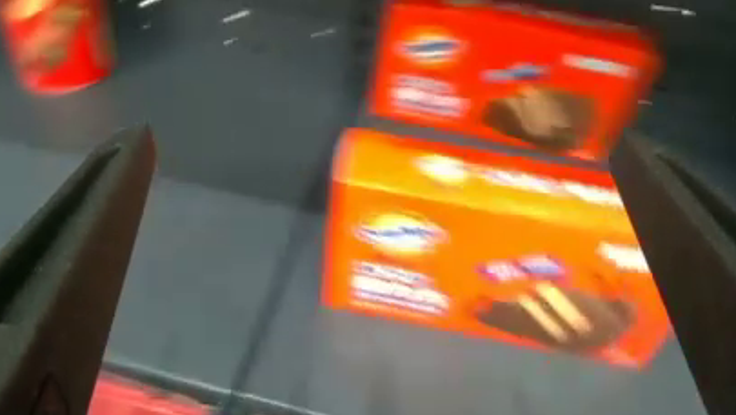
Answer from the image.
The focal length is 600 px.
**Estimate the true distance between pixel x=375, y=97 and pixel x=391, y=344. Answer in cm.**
approximately 21.8 centimetres

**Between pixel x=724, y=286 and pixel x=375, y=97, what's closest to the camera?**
pixel x=724, y=286

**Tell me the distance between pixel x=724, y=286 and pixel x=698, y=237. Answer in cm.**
approximately 0.9 centimetres

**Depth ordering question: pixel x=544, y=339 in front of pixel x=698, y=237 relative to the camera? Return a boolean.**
false

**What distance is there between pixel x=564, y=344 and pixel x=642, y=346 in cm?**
approximately 3.9 centimetres

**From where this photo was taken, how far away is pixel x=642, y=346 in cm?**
approximately 32.5 centimetres

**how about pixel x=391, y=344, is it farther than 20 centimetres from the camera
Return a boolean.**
true

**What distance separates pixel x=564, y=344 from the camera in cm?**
approximately 33.5 centimetres

